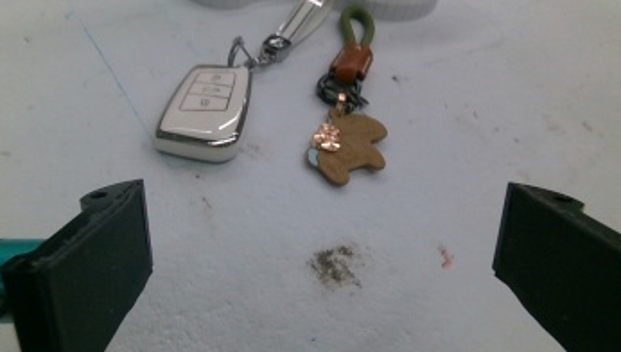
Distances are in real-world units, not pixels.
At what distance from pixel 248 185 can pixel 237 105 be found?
1.67 inches

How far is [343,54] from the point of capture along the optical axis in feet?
0.84

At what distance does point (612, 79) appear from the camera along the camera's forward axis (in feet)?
1.18

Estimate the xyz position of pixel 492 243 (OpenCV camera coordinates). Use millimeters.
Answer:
(90, 34, 200)

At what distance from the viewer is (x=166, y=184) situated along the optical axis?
6.86 inches

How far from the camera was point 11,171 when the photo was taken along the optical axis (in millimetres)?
158

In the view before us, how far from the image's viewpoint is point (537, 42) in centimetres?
37.5

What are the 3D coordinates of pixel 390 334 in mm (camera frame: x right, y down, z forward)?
(31, 63, 156)

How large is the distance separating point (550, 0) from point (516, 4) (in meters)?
0.07

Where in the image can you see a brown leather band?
(352, 60)

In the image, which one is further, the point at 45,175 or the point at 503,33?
the point at 503,33

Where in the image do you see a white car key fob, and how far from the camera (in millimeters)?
(203, 112), 187 millimeters

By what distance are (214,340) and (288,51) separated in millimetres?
189

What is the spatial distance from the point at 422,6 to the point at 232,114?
0.764 ft

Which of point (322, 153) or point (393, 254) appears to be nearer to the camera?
point (393, 254)

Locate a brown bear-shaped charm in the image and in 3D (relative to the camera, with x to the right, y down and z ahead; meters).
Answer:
(349, 146), at (0.020, -0.016, 0.213)

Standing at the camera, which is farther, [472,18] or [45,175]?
[472,18]

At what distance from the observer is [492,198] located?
0.727 ft

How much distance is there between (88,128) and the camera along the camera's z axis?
0.601 feet

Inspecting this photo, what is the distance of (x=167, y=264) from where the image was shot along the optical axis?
0.15 meters
